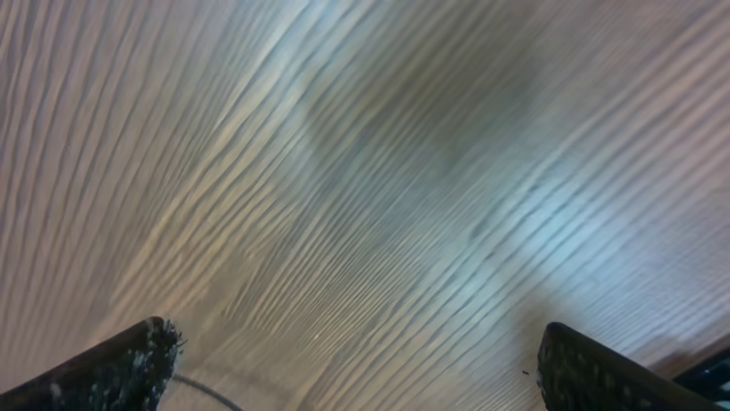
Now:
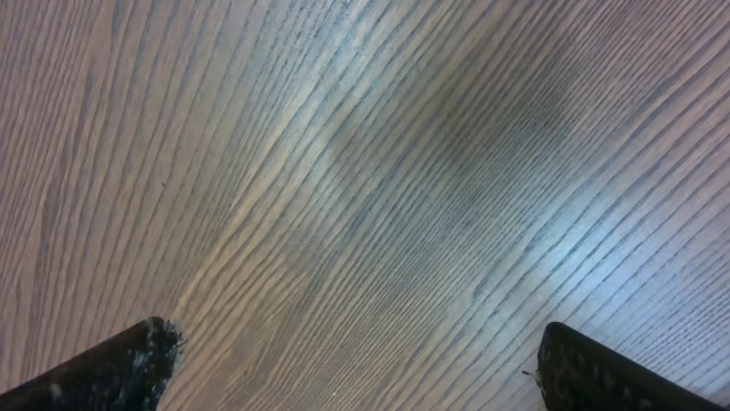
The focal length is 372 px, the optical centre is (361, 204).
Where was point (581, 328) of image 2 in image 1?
[574, 273]
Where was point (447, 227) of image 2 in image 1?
[452, 161]
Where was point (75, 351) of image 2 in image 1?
[29, 285]
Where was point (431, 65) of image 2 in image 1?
out of view
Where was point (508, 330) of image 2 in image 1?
[502, 274]
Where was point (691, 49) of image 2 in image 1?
out of view
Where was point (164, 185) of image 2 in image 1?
[136, 96]
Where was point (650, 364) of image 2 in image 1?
[635, 311]
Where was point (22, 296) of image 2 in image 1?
out of view
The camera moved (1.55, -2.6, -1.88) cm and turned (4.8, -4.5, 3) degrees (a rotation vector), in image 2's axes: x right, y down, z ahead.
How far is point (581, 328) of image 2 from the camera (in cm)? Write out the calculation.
In image 1: (574, 273)
Lens distortion: small
Without the rotation = (574, 273) rotated by (-4.8, 4.5, -3) degrees = (624, 297)
Shift in x = 624 - 581 = 43 px
Pixels from centre = 624 - 361 = 263 px
Depth = (focal length × move right - pixels from centre × move ahead) / shift = (372 × 1.55 - 263 × (-1.88)) / 43 = (576.6 - (-494.44)) / 43 = 1071.04 / 43 = 24.9 cm
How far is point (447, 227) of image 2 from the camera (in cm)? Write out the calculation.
In image 1: (452, 161)
Lens distortion: small
Without the rotation = (452, 161) rotated by (-4.8, 4.5, -3) degrees = (481, 186)
Shift in y = 186 - 227 = -41 px
Pixels from centre = 186 - 204 = -18 px
Depth = (focal length × move down - pixels from centre × move ahead) / shift = (372 × (-2.6) - (-18) × (-1.88)) / (-41) = (-967.2 - 33.84) / (-41) = -1001.04 / (-41) = 24.4 cm
